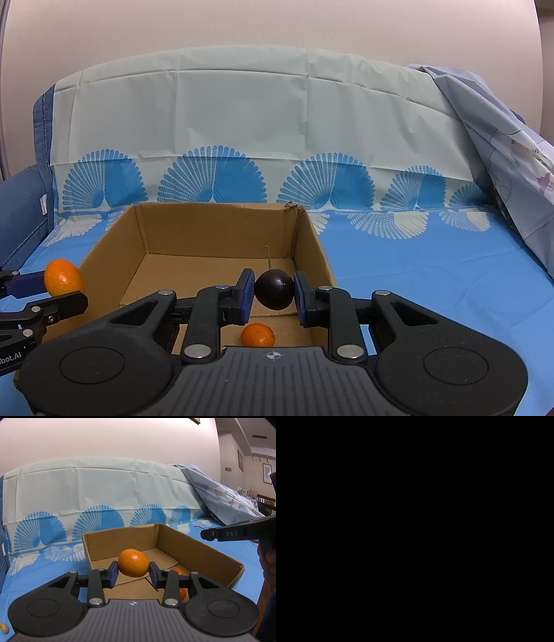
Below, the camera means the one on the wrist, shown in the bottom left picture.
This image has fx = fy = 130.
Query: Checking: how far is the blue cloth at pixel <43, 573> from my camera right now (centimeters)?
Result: 34.6
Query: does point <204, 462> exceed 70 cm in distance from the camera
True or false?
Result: True.
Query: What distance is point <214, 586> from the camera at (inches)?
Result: 2.7
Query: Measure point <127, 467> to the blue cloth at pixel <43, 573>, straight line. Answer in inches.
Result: 25.7
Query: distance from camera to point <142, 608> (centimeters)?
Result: 5.5
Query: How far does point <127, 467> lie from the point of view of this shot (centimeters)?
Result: 65.3
